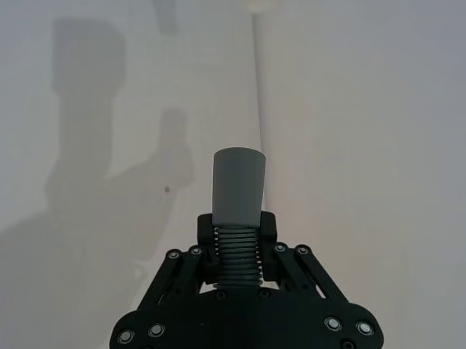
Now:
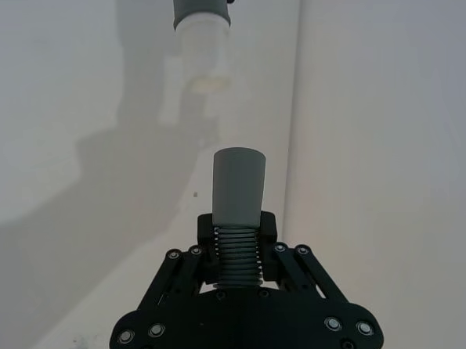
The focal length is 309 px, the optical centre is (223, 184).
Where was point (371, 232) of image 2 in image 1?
[360, 204]
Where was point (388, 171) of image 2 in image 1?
[368, 137]
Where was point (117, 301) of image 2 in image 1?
[82, 323]
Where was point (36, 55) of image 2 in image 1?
out of view
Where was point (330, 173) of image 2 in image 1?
[306, 151]
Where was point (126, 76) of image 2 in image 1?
[63, 39]
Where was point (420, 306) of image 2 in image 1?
[428, 271]
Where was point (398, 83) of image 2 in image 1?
[361, 46]
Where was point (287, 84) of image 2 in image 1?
[249, 57]
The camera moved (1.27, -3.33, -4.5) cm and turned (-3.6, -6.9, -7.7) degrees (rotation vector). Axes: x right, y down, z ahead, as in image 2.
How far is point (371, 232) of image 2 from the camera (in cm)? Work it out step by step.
In image 1: (360, 204)
Lens distortion: small
With the camera's turn undone = (360, 204) rotated by (3.6, 6.9, 7.7) degrees = (404, 207)
Parallax in x = 404 - 371 = 33 px
Pixels from centre = 404 - 223 = 181 px
Depth = (focal length × move right - pixels from centre × move ahead) / parallax = (309 × 1.27 - 181 × (-4.5)) / 33 = (392.43 - (-814.5)) / 33 = 1206.93 / 33 = 36.6 cm
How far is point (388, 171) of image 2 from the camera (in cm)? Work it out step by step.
In image 1: (368, 137)
Lens distortion: small
With the camera's turn undone = (368, 137) rotated by (3.6, 6.9, 7.7) degrees = (425, 137)
Parallax in x = 425 - 388 = 37 px
Pixels from centre = 425 - 223 = 202 px
Depth = (focal length × move right - pixels from centre × move ahead) / parallax = (309 × 1.27 - 202 × (-4.5)) / 37 = (392.43 - (-909)) / 37 = 1301.43 / 37 = 35.2 cm
